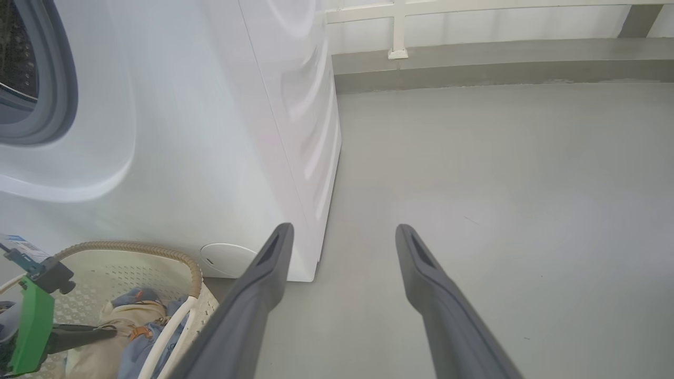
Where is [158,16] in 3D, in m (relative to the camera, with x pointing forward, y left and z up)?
(0.166, 0.117, 0.129)

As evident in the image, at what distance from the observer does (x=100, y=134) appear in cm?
27.0

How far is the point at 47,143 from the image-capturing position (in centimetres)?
29.2

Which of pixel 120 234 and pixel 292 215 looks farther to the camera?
pixel 120 234

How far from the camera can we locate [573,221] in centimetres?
47.0

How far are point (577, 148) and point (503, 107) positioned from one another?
247mm

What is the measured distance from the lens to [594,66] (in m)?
0.789

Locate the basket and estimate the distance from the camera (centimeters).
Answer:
(132, 247), 37.5 centimeters

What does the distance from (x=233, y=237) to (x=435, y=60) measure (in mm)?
963

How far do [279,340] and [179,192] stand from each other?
0.261m

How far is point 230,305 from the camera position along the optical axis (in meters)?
0.068

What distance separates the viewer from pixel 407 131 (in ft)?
2.455

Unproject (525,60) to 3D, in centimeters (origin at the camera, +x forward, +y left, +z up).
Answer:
(83.1, -63.4, 49.7)

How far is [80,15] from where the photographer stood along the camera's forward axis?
0.610ft

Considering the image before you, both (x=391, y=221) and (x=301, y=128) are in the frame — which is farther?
(x=391, y=221)

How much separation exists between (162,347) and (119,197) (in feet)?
0.623

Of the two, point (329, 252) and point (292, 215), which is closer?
point (292, 215)

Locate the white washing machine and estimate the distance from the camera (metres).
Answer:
(184, 132), 0.232 metres

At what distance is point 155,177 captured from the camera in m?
0.279
